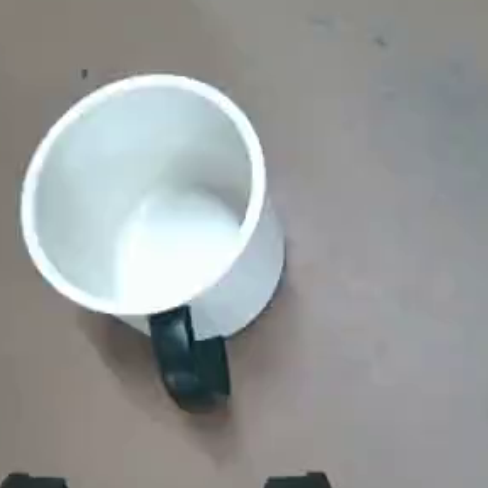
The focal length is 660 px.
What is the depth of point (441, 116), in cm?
31.2
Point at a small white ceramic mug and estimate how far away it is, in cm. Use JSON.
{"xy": [149, 226], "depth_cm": 33.1}
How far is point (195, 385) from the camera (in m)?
0.238
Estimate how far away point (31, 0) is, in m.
0.392
